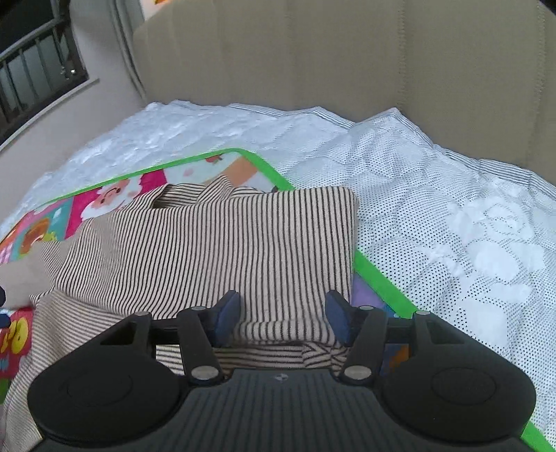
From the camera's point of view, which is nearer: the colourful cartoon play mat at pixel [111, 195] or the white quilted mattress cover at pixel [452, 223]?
white quilted mattress cover
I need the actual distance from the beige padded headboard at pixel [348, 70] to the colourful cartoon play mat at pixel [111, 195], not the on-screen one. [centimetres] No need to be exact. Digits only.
40
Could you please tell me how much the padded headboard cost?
Sorry, the photo can't show its price.
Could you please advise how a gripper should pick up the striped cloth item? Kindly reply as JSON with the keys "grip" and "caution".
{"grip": "Pinch a fold of the fabric gently but firmly and lift slowly", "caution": "Avoid snagging the cloth or catching the bedding underneath"}
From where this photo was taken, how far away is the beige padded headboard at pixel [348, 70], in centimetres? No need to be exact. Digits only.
31
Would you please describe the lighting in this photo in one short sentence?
The scene is evenly lit with soft light and no harsh shadows.
